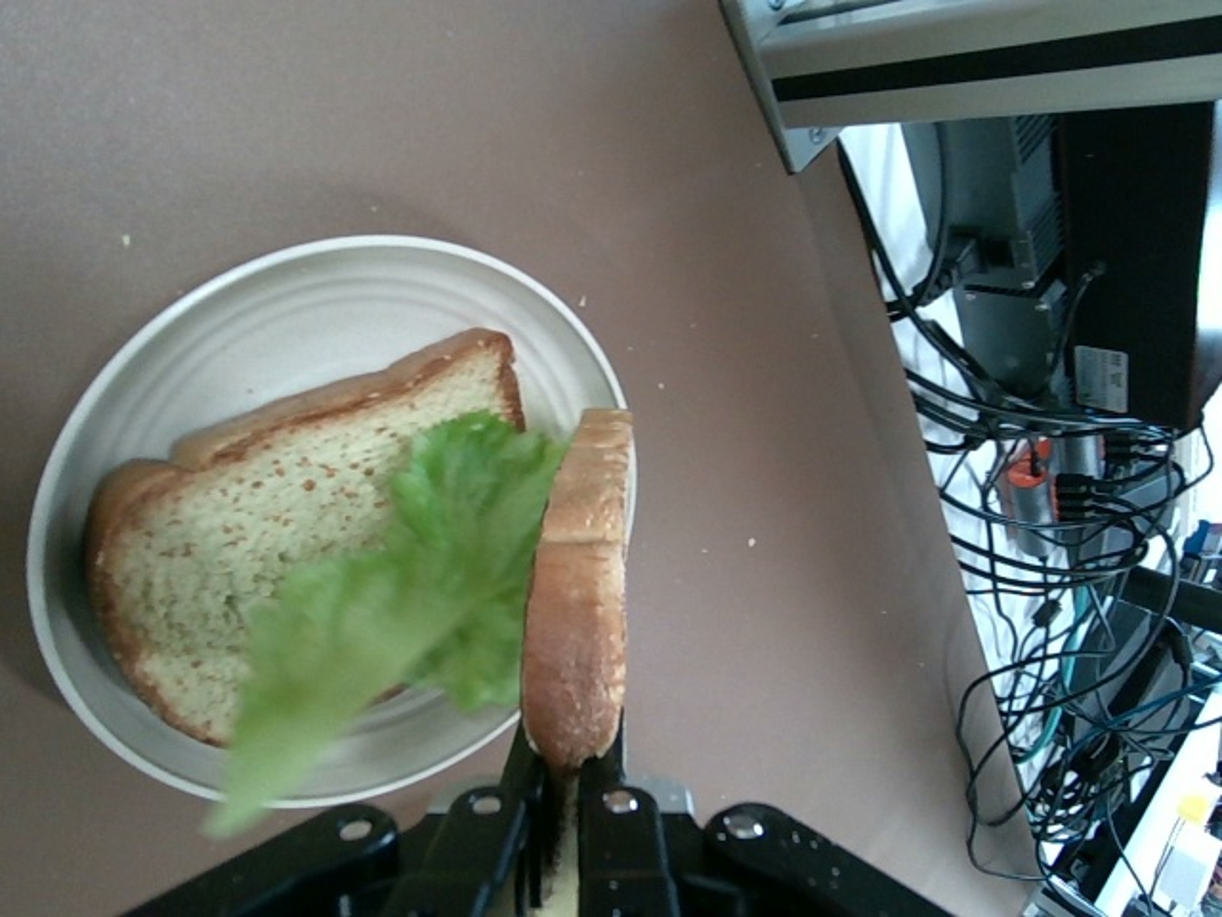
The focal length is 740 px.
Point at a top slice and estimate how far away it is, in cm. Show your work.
Pixel: (577, 595)
Opposite edges: (531, 587), (624, 591)
Size in the image = √((624 − 531)² + (591 − 587)²) = 93 px
Actual size ≈ 1.7 cm
Distance = focal length × actual size / size in the image = 740 × 1.7 / 93 = 13.5 cm
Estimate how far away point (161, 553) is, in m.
0.20
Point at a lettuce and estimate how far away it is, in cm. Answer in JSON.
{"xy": [394, 595], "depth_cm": 22.4}
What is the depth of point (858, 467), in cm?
44.7
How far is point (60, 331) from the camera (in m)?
0.20
